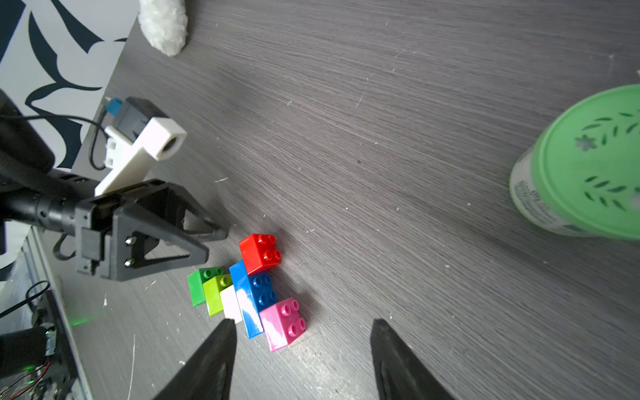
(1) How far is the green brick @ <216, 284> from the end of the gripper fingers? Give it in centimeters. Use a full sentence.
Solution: Measured from the fingertips, the green brick @ <216, 284> is 15.8 centimeters away.
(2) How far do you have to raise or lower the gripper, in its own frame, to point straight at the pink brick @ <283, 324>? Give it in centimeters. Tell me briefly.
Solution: It's 8.2 centimeters down in the gripper's frame.
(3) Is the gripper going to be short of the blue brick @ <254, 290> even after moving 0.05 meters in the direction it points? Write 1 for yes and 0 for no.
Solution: 1
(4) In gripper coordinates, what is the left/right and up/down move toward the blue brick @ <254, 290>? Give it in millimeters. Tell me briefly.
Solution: You'd move 54 millimeters to the left and 75 millimeters down.
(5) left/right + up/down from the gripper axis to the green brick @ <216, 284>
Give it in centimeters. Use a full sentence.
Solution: The gripper should go 9.4 centimeters to the left and 7.8 centimeters down.
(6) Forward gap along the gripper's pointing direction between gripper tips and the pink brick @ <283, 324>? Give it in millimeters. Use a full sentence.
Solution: Counting only the direction the gripper points, the pink brick @ <283, 324> is ahead of the jaw tips by 63 millimeters.
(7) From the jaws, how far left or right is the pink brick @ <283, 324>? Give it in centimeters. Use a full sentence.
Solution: The horizontal offset in the image from the tool tip to the pink brick @ <283, 324> is 2.4 centimeters to the left.
